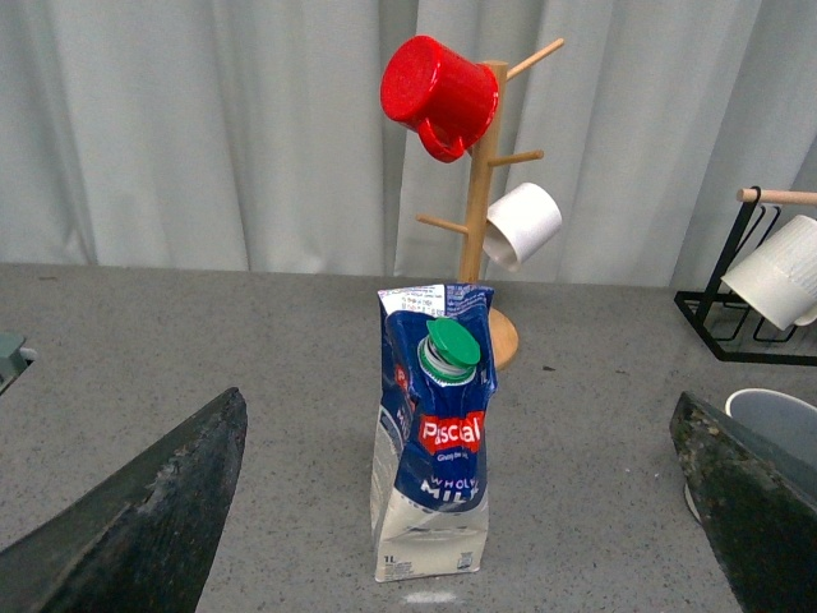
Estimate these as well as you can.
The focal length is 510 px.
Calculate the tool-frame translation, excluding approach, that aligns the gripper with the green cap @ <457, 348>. Right 1.4 centimeters; down 7.4 centimeters.
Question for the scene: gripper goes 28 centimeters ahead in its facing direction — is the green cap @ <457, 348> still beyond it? Nope.
